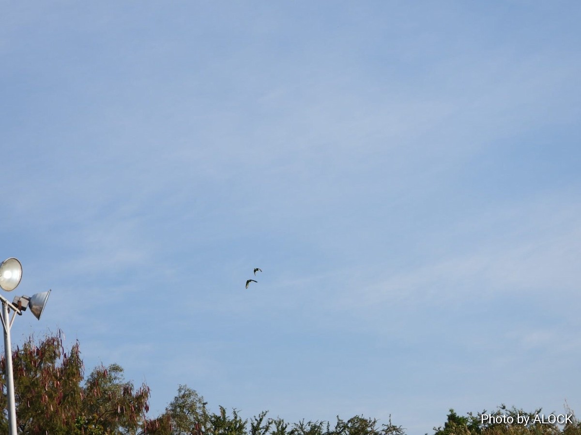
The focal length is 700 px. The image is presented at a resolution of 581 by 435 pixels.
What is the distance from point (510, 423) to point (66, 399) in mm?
29799

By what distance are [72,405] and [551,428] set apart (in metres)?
33.6

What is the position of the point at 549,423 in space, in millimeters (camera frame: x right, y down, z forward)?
(8942, 7122, 24031)

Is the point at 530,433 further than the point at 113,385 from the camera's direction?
No

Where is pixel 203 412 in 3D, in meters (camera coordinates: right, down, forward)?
(-8.11, 18.24, 65.06)

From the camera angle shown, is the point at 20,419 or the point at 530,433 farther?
the point at 20,419

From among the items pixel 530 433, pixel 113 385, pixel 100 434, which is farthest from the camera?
pixel 113 385

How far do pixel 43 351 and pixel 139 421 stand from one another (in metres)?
8.33

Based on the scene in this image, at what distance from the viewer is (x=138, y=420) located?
158 ft

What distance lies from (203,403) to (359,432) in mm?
24671

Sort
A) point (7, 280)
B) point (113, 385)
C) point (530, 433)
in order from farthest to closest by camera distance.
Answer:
point (113, 385)
point (530, 433)
point (7, 280)

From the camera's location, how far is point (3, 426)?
45.4 m

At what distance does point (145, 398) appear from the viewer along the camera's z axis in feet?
164

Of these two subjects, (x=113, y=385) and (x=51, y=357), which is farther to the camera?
(x=113, y=385)

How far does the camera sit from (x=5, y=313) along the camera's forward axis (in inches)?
712

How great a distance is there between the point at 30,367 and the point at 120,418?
7042mm

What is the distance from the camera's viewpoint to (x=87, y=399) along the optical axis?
5012 cm

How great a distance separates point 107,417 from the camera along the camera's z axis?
4700 cm

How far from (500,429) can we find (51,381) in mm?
31431

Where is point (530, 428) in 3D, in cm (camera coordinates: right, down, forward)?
(832, 734, 2416)

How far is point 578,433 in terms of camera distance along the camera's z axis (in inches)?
882

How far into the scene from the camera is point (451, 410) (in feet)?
240

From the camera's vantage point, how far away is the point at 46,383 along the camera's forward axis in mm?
45750
